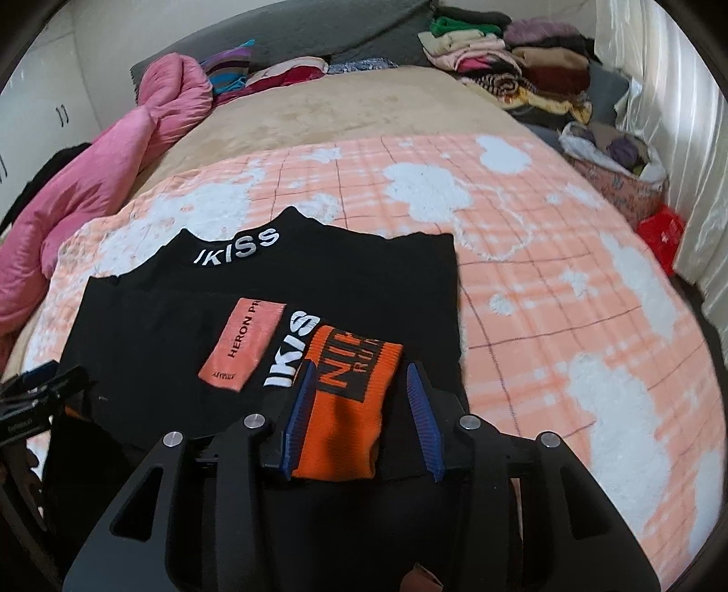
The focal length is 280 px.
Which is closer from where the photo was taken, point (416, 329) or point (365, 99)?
point (416, 329)

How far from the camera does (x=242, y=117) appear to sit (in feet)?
2.38

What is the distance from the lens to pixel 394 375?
14.8cm

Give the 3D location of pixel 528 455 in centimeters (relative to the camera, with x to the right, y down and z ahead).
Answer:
(4.8, 4.5, 6.0)

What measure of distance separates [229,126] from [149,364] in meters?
0.80

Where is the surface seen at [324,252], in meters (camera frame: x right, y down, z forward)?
(-0.030, -0.038, 0.223)

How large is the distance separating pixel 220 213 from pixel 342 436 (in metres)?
0.30

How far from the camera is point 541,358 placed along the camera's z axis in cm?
16.1

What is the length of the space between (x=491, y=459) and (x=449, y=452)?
1.2 centimetres

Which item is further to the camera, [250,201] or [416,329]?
[250,201]

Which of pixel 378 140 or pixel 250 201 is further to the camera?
pixel 378 140

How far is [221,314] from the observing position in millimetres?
191

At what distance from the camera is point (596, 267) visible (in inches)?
8.02

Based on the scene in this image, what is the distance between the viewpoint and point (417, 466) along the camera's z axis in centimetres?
11.9

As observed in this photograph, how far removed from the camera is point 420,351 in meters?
0.16

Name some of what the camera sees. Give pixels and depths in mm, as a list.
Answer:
- orange cuff (351, 396): 140 mm

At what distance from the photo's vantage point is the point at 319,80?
40.16 inches

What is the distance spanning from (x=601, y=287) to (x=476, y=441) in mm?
235
